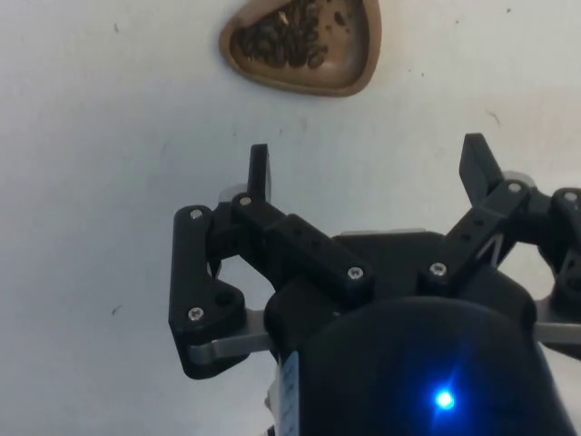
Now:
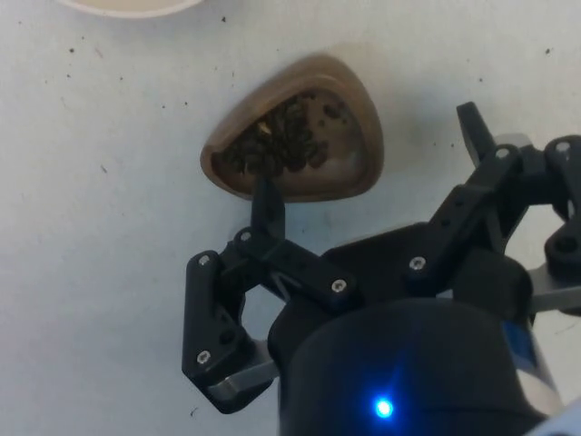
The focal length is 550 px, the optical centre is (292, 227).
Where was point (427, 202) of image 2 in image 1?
[389, 122]
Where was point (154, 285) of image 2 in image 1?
[124, 161]
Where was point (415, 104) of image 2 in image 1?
[404, 31]
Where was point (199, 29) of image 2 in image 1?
out of view
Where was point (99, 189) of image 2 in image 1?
[104, 47]
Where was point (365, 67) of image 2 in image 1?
out of view
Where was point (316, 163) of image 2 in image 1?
[314, 64]
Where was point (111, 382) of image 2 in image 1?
[40, 264]
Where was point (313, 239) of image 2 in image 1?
[288, 142]
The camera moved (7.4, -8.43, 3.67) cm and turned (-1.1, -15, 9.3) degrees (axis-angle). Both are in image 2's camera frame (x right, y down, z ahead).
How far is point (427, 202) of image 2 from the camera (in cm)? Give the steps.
Match in image 1: (389, 122)
Lens distortion: small
Without the rotation = (389, 122) rotated by (1.1, 15, -9.3) degrees = (527, 74)
Shift in y = 74 − 202 = -128 px
Pixels from centre = 74 − 227 = -153 px
Depth = (focal length × move down − pixels from centre × move ahead) ÷ shift = (550 × (-8.43) − (-153) × 3.67) ÷ (-128) = (-4636.5 − (-561.51)) ÷ (-128) = -4074.99 ÷ (-128) = 31.8 cm
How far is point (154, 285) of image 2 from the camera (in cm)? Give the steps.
Match in image 1: (124, 161)
Lens distortion: small
Without the rotation = (124, 161) rotated by (1.1, 15, -9.3) degrees = (263, 169)
Shift in y = 169 − 285 = -116 px
Pixels from centre = 169 − 227 = -58 px
Depth = (focal length × move down − pixels from centre × move ahead) ÷ shift = (550 × (-8.43) − (-58) × 3.67) ÷ (-116) = (-4636.5 − (-212.86)) ÷ (-116) = -4423.64 ÷ (-116) = 38.1 cm
